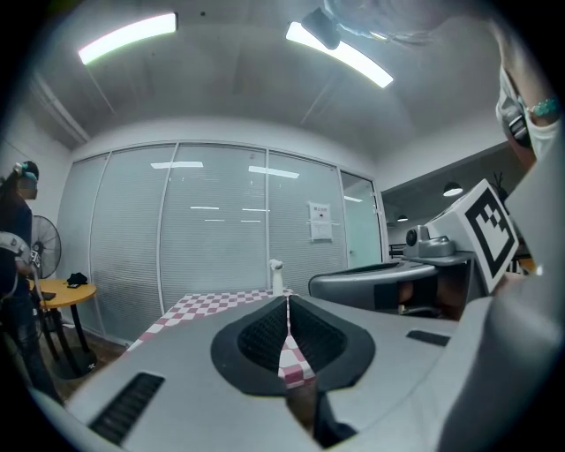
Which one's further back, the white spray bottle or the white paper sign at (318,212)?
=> The white paper sign.
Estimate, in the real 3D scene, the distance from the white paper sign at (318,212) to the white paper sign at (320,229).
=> 22.6 cm.
